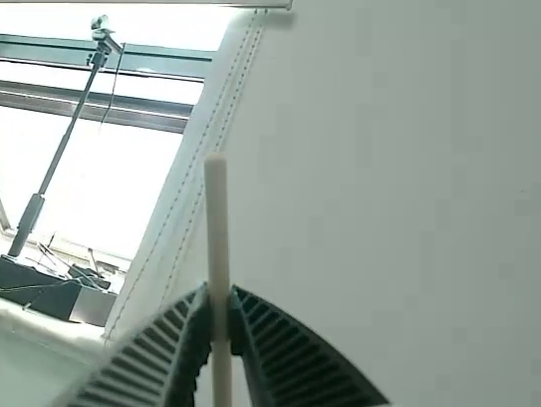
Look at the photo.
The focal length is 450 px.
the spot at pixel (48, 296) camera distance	0.690 meters
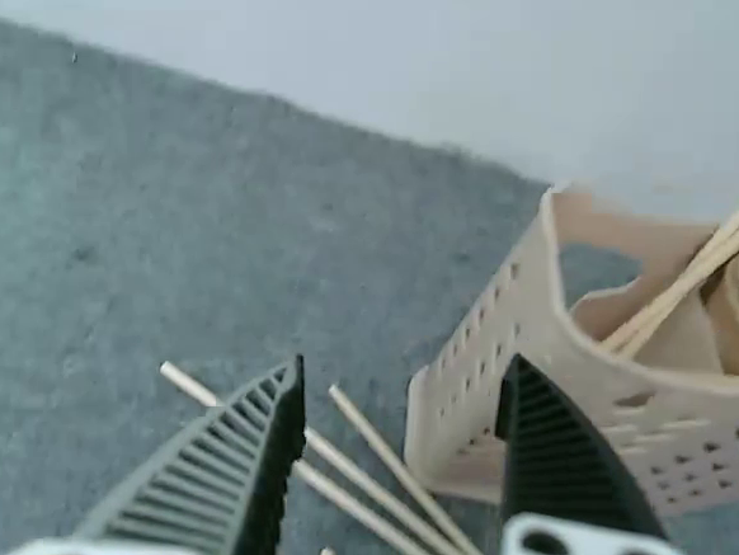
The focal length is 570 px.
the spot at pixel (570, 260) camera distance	0.429 meters
